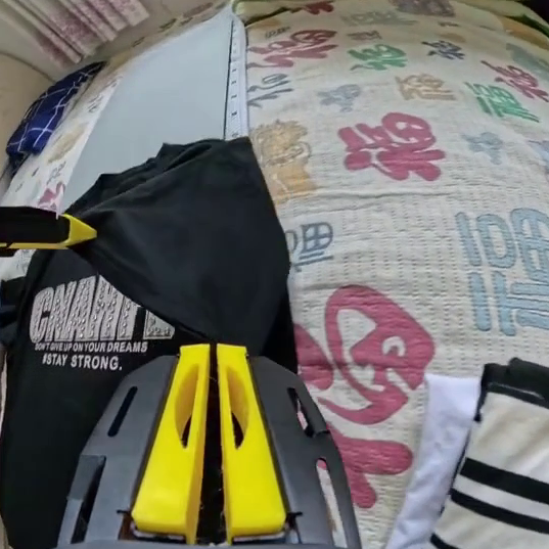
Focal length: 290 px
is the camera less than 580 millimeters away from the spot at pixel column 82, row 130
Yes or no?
no
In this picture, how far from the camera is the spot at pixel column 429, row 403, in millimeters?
213 millimeters
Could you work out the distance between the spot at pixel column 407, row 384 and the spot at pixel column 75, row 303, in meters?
0.522 meters
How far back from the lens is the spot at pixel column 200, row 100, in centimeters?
60.3 centimeters
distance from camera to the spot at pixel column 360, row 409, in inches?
10.4 inches
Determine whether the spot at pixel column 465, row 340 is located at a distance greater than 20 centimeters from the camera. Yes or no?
yes
